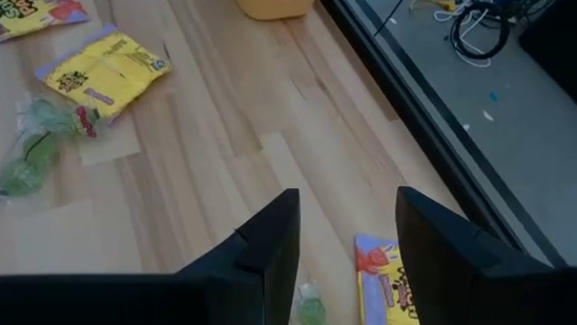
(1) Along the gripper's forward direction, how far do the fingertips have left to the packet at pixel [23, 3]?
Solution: 0.236 meters
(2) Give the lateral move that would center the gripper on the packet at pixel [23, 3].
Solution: left 0.270 meters
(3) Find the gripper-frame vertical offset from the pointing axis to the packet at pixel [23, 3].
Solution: up 0.067 meters
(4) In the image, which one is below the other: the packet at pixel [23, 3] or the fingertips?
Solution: the fingertips
